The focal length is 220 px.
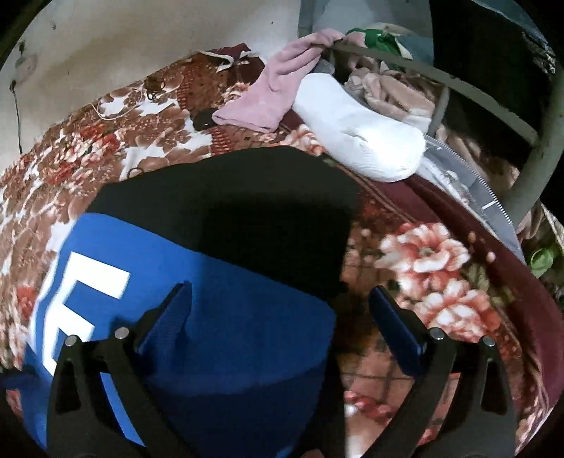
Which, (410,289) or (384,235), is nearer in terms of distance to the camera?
(410,289)

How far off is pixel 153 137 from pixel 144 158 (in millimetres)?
79

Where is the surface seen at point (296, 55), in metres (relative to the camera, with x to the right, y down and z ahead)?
(0.041, -0.476, 0.463)

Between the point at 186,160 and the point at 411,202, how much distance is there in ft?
1.23

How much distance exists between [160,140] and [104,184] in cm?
16.2

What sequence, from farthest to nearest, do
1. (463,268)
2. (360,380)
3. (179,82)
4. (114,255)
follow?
(179,82)
(463,268)
(360,380)
(114,255)

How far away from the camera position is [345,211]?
127 mm

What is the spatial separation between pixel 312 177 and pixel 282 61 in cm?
52.8

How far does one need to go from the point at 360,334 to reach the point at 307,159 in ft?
0.47

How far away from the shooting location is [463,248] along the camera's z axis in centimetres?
17.8

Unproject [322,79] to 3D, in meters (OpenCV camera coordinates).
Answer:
(0.103, -0.368, 0.442)

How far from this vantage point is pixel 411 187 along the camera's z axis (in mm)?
256

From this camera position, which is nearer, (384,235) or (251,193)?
(251,193)

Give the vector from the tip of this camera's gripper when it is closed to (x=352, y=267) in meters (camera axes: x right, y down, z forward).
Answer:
(0.070, 0.004, 0.076)

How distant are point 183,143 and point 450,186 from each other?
19.93 inches

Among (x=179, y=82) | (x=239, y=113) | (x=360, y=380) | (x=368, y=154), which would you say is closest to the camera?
(x=360, y=380)

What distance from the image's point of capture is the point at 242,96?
0.47 metres

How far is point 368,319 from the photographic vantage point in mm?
160

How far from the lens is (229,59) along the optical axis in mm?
532

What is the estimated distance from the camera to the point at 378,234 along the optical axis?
0.22 m

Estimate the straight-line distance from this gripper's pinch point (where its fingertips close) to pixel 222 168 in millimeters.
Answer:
88

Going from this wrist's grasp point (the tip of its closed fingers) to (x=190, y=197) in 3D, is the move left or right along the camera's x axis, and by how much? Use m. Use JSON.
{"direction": "left", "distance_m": 0.058}

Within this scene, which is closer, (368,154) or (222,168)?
(222,168)

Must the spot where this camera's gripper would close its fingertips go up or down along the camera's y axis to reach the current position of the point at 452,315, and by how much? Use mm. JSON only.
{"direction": "down", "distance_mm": 44}

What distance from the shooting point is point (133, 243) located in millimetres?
109

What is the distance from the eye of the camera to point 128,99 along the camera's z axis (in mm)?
506

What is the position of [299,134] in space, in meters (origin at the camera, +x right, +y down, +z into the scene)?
(0.032, -0.163, 0.361)
